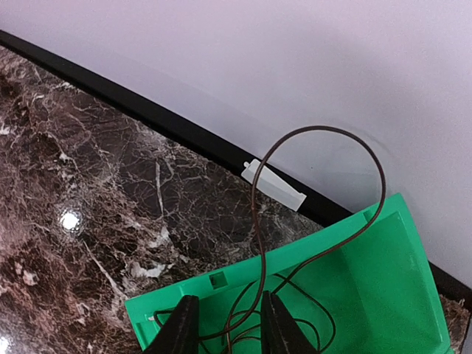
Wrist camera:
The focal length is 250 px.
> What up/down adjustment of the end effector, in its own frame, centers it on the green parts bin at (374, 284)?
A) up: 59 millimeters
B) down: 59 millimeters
B)
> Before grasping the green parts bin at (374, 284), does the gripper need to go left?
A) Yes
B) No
B)
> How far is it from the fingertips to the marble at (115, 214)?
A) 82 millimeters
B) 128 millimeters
B)
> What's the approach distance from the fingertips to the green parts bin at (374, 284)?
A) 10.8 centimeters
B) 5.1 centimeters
B)
